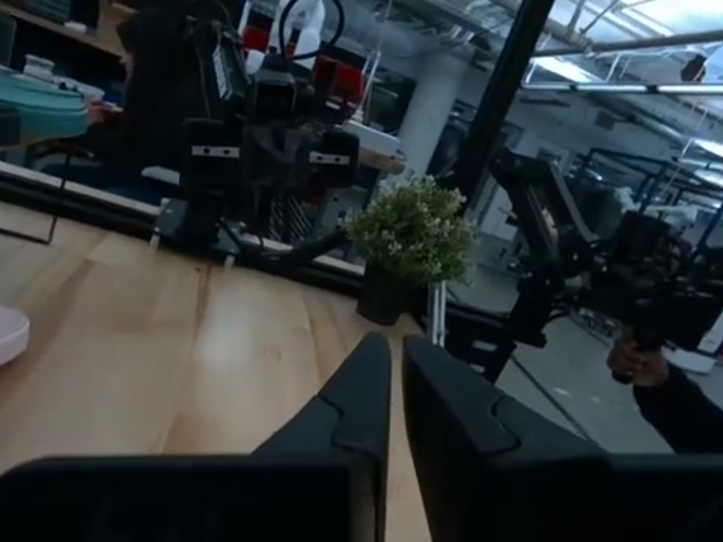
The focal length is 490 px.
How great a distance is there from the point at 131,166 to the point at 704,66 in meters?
5.876

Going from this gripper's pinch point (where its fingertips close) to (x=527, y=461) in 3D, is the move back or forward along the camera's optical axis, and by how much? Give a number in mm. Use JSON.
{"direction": "back", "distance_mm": 55}

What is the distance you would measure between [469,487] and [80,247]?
0.640 m

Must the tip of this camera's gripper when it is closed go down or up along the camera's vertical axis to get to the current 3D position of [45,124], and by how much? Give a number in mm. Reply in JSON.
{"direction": "up", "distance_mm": 140}

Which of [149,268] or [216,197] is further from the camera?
[216,197]

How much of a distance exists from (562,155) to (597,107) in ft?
2.085

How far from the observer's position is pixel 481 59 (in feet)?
18.205

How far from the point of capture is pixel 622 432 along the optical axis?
2971 millimetres

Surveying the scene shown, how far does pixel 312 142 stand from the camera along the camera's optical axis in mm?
543

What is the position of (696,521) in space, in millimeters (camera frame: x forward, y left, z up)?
(36, -25, -19)

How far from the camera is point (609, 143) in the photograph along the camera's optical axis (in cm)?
564.0

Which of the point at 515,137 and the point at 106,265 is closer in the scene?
the point at 106,265

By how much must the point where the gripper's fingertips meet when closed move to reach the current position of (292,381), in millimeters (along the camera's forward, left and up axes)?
(382, 78, -92)

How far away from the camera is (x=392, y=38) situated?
17.935 feet

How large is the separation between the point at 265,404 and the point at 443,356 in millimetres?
378

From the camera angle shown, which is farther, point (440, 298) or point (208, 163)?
point (440, 298)

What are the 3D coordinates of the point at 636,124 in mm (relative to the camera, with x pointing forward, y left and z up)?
(5569, -3115, 1667)

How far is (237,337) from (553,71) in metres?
6.153

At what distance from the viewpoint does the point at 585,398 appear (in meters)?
3.281

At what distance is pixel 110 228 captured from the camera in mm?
688

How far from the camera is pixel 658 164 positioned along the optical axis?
18.052ft

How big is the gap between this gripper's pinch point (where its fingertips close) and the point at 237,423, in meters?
0.326

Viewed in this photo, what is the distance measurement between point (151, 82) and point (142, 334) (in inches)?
58.55

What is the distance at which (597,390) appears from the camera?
11.459ft

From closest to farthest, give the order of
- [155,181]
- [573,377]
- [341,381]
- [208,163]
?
[341,381], [208,163], [155,181], [573,377]

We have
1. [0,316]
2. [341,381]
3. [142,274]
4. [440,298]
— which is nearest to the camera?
[341,381]

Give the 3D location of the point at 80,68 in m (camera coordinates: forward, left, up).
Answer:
(2.329, 1.370, 0.987)
